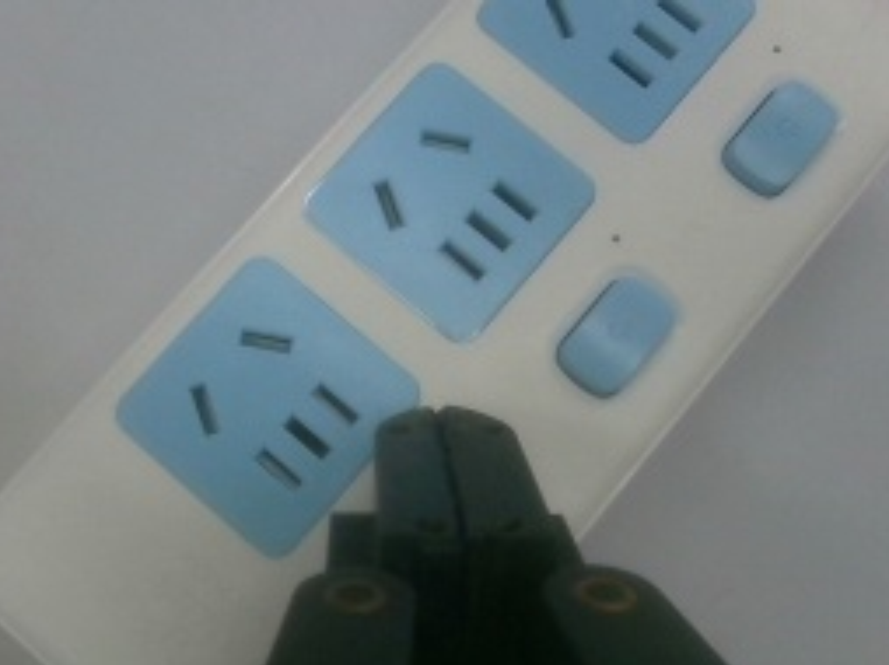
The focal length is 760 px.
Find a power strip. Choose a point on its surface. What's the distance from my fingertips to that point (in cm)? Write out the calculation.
Where the fingertips would meet: at (429, 464), depth: about 11.2 cm
Power strip: at (516, 253), depth: about 11.7 cm
Forward = object depth - fingertip depth = 11.7 - 11.2 = 0.5 cm
Right of the fingertips: about 1.4 cm
Down from the fingertips: about -3.2 cm
Straight-line distance = sqrt(forward^2 + right^2 + down^2) = sqrt(0.5^2 + 1.4^2 + (-3.2)^2) = 3.5 cm
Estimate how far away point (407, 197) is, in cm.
11.8
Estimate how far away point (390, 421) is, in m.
0.11
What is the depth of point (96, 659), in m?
0.11
